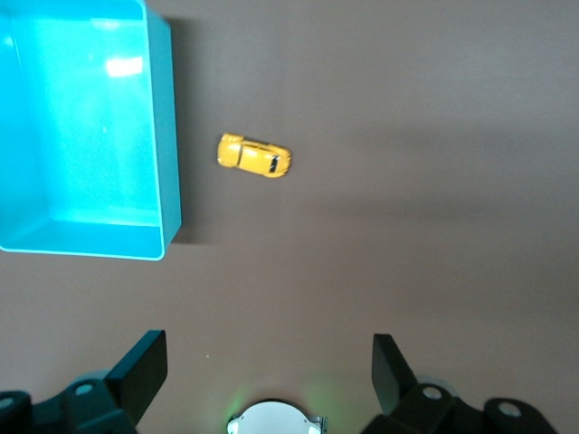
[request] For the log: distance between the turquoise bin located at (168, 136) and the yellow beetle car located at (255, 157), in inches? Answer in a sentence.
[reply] The turquoise bin located at (168, 136) and the yellow beetle car located at (255, 157) sit about 4.9 inches from each other.
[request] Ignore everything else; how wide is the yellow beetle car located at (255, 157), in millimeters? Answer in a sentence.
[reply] The yellow beetle car located at (255, 157) measures 47 millimeters across.
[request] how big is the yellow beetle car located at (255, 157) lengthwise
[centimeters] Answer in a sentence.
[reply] The length of the yellow beetle car located at (255, 157) is about 10.7 centimeters.
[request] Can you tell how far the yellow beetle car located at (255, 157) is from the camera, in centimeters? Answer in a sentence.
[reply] Seen from the camera, the yellow beetle car located at (255, 157) lies at a depth of 50.0 centimeters.
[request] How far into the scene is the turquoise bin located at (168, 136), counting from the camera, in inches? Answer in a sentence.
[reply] The turquoise bin located at (168, 136) sits 19.4 inches from the camera.
